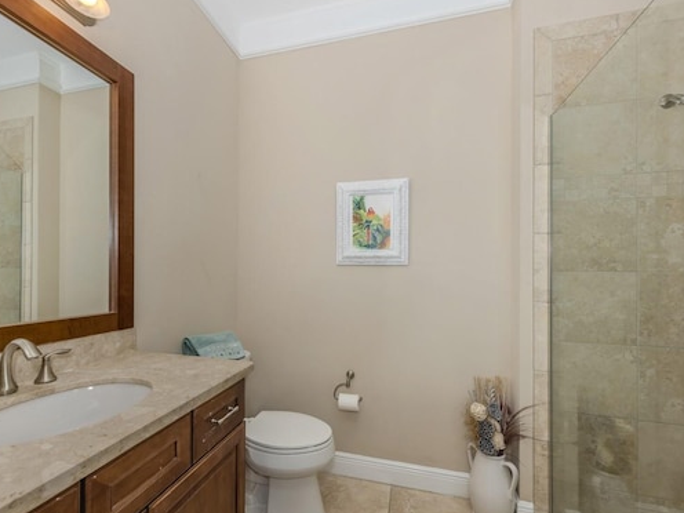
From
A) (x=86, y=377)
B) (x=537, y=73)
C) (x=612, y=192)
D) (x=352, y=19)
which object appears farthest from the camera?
(x=352, y=19)

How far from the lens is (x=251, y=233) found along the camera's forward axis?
2.22 metres

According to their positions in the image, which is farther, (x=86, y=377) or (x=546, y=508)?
(x=546, y=508)

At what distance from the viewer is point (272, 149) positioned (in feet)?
7.31

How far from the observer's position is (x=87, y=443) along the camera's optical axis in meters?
0.61

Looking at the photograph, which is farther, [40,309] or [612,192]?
[612,192]

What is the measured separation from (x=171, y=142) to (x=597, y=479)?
2268 millimetres

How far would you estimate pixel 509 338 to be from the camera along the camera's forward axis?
1.87 m

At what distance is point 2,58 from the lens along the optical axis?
972 millimetres

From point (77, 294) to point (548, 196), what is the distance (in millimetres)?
1990

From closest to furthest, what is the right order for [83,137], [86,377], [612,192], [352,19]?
[86,377] < [83,137] < [612,192] < [352,19]

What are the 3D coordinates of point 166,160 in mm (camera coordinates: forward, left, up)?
(1594, 814, 434)

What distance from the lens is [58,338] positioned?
3.42ft

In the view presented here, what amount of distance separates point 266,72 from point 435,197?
1.30 metres

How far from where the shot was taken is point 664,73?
4.17 feet

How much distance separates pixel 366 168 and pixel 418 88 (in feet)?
1.64

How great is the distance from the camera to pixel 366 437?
2.00m

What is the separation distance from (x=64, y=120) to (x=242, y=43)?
1.45 metres

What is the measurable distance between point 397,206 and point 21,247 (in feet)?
5.37

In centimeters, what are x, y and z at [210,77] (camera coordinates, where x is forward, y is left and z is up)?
(197, 74, 97)

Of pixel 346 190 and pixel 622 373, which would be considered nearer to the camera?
pixel 622 373

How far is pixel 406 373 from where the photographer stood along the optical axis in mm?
1981

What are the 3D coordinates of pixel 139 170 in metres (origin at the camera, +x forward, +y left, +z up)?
(1.44, 0.85, 0.36)
